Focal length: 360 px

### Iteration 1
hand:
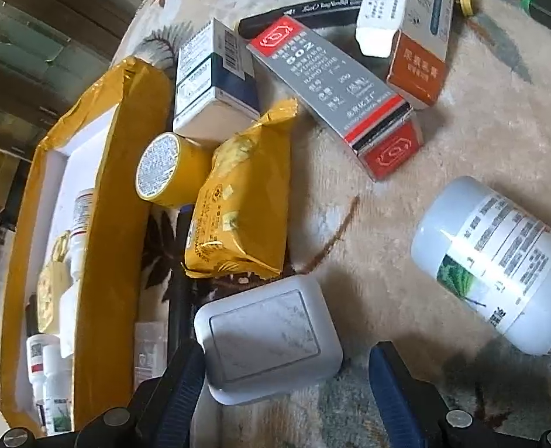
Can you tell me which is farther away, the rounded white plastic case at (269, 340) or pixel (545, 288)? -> The rounded white plastic case at (269, 340) is the more distant one.
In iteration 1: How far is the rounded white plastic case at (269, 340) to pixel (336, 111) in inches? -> Estimated: 3.3 inches.

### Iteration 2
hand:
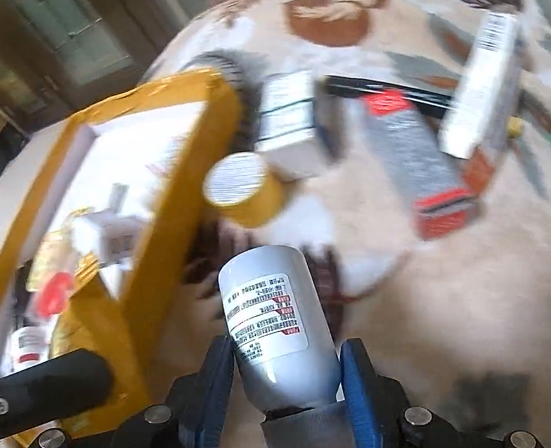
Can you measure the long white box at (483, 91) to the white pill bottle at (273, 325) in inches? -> Approximately 6.7 inches.
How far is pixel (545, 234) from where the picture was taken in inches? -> It's 6.2 inches away.
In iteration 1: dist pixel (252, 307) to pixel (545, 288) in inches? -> It comes to 3.6 inches.
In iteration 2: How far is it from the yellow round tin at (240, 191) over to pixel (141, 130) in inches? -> Best guess: 7.8 inches.
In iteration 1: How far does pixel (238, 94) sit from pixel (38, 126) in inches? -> roughly 88.9 inches
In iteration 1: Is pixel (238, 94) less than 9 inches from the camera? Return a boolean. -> True
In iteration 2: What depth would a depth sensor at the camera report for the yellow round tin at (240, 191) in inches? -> Maybe 8.3 inches.
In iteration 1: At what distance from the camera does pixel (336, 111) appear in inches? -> Around 5.0 inches.
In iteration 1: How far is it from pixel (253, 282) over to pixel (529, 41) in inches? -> approx 6.7 inches
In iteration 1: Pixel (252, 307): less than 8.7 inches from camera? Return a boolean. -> True
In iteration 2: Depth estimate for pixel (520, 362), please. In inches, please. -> 5.2 inches.
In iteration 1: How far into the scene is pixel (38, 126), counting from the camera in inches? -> It's about 72.0 inches away.
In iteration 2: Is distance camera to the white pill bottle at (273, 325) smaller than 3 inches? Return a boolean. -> False
